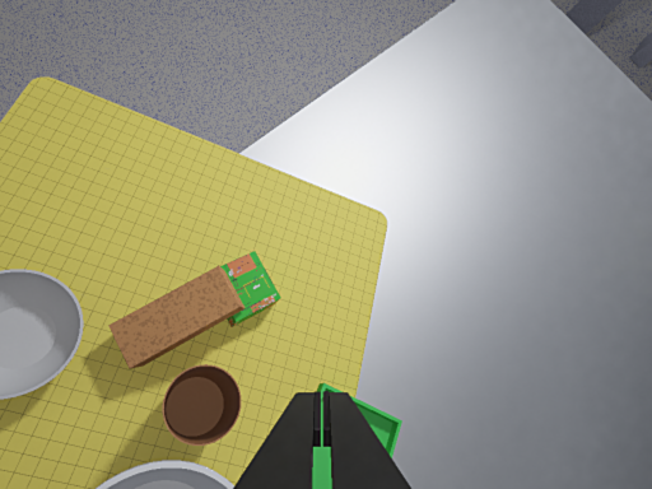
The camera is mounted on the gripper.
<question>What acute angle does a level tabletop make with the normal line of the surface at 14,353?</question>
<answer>Approximately 90°</answer>
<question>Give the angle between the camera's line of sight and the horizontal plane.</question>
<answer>Approximately 61°</answer>
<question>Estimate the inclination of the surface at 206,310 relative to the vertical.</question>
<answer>Approximately 71°</answer>
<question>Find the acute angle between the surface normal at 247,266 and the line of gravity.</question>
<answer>Approximately 0°</answer>
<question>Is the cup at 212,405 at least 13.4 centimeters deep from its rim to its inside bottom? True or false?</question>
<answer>False</answer>
